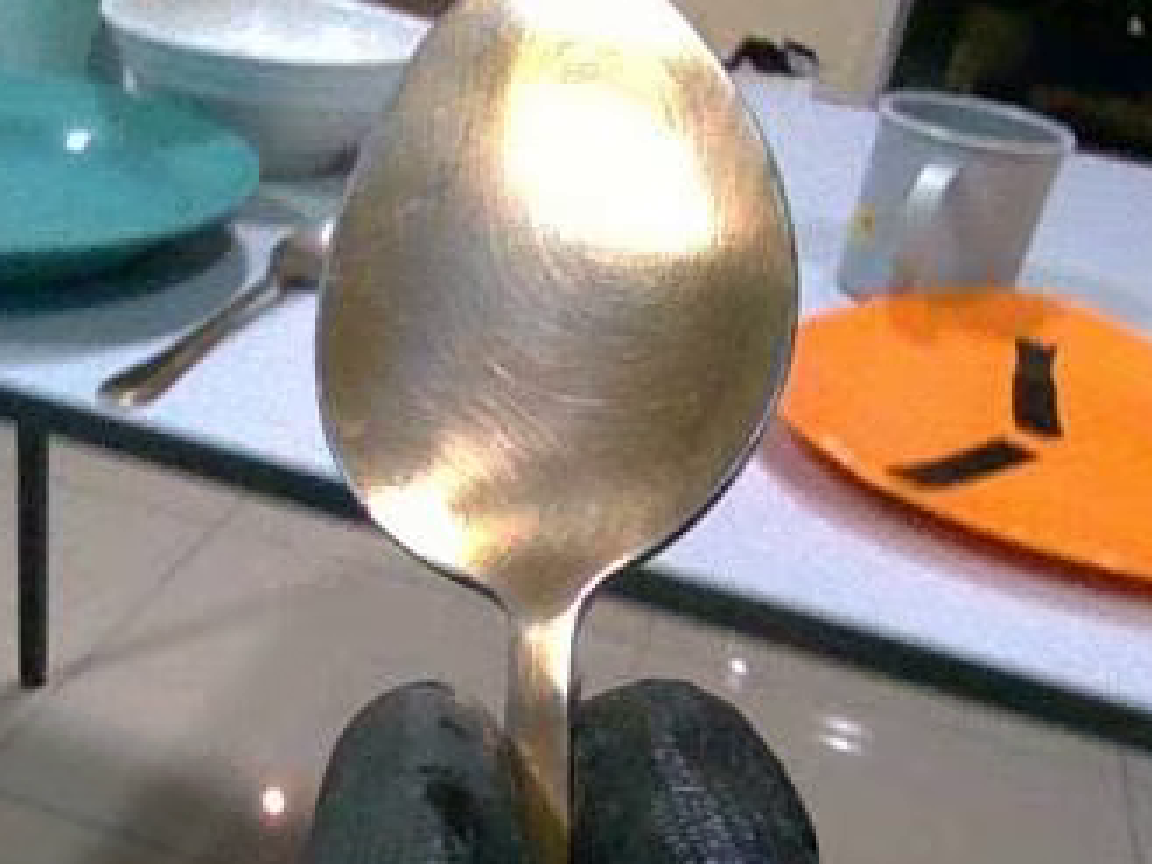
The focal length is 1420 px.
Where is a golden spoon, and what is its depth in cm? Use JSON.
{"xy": [558, 278], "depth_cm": 11.9}
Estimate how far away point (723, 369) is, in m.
0.117
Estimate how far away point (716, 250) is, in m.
0.120
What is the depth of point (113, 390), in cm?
44.8
